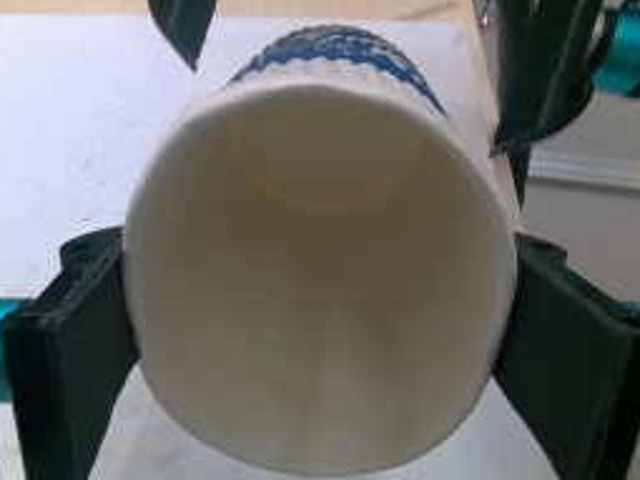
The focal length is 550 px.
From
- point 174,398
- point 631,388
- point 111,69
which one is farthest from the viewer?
point 111,69

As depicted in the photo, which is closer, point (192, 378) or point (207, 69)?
point (192, 378)

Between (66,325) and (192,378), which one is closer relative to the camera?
(66,325)

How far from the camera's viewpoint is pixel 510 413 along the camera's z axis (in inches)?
8.87

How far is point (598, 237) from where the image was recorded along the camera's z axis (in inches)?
46.59

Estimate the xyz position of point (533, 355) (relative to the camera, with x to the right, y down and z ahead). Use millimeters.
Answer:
(31, 17, 83)

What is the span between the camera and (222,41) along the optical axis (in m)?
0.417

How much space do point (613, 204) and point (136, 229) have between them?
4.359ft

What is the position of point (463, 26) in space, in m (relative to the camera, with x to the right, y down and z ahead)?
(0.107, -0.162, 0.434)

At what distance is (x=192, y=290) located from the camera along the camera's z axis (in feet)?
0.322

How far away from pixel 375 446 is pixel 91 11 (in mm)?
472

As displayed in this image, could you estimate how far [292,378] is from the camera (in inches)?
4.06

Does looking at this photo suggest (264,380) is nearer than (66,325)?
No

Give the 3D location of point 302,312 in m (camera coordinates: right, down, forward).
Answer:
(-0.004, 0.015, 0.109)

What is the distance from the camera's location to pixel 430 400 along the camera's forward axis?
0.311ft

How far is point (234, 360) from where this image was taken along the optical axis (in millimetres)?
100

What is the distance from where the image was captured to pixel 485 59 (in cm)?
44.4

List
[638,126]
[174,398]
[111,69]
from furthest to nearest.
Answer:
1. [638,126]
2. [111,69]
3. [174,398]

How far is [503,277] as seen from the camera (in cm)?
8.7

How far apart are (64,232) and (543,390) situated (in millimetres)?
263

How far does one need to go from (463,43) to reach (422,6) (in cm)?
6.5

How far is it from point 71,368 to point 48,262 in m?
0.223

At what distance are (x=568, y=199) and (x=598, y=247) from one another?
13.2 centimetres
